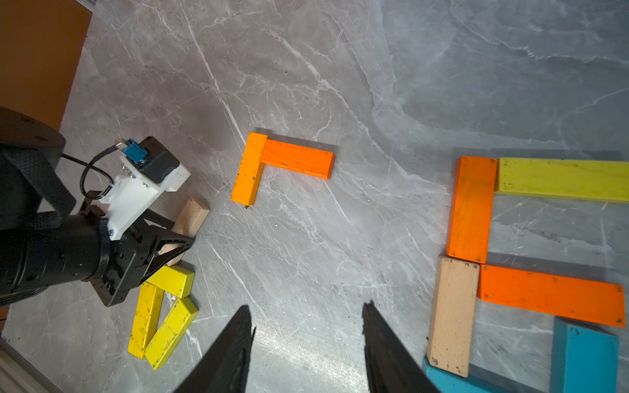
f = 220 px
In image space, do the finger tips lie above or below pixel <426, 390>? above
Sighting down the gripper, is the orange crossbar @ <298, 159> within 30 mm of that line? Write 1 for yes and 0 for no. 1
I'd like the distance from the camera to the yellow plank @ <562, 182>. 186 mm
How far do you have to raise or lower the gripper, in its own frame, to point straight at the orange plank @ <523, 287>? down by 60 mm
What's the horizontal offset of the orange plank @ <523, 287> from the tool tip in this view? right by 178 mm
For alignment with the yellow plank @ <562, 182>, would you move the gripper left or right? right
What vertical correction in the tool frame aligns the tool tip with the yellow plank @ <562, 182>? up by 12 mm
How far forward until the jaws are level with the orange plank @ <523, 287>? 70 mm
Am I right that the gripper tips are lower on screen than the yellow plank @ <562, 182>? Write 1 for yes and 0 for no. 1
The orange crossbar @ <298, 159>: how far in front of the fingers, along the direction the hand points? 193 mm
